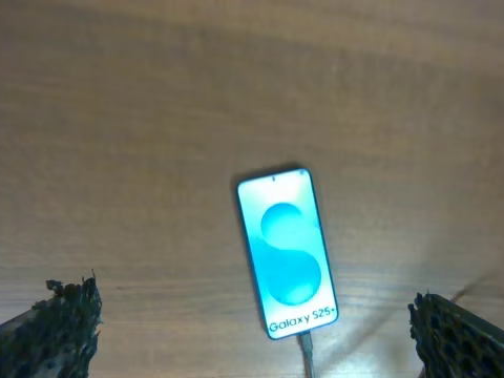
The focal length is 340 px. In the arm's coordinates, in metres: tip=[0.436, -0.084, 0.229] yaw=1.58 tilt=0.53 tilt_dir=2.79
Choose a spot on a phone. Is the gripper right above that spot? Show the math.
Phone: at (277, 198)
Where the gripper would land: (211, 234)
Gap right in the image ≈ 0.061 m
Gap up in the image ≈ 0.033 m
Image right, in the arm's axes = (cos(yaw), sin(yaw)) = (cos(1.58), sin(1.58)) = (-0.009, 1.000)
Image up, in the arm's axes = (-sin(yaw), cos(yaw)) = (-1.000, -0.009)
Move = gap right * image right + gap up * image up = 0.061 * (-0.009, 1.000) + 0.033 * (-1.000, -0.009) = (-0.034, 0.061) m
Goal = tip + move = (0.436, -0.084) + (-0.034, 0.061) = (0.402, -0.023) m
Distance to move = sqrt((-0.034)^2 + 0.061^2) = 0.070 m
Lined up (within 0.02 m)? 0.070 >= 0.02, so no
